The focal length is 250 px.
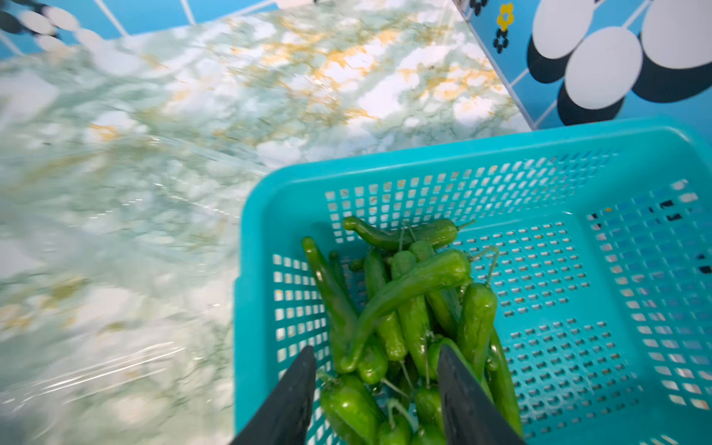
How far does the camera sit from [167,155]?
0.269 metres

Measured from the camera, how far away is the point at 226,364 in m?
0.213

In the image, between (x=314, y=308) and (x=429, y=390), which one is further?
(x=314, y=308)

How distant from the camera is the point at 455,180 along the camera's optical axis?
19.1 centimetres

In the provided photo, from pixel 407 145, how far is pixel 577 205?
19.4cm

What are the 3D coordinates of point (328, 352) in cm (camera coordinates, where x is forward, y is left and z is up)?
(19.2, 3.1, -9.7)

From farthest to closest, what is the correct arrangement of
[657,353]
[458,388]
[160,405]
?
[657,353] > [160,405] > [458,388]

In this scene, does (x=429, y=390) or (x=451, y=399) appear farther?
(x=429, y=390)

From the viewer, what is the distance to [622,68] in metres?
0.267

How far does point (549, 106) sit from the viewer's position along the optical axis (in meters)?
0.348

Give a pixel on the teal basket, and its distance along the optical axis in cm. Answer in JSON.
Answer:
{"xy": [424, 169], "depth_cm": 17.2}

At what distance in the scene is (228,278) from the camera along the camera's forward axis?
0.235m

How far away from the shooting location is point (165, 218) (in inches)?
9.77

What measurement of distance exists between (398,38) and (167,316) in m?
0.414

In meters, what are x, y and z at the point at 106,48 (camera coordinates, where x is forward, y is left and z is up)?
(0.307, 0.325, 0.195)

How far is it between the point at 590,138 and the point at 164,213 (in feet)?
1.245

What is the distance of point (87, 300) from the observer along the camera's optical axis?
220 mm

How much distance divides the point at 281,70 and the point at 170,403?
13.43 inches
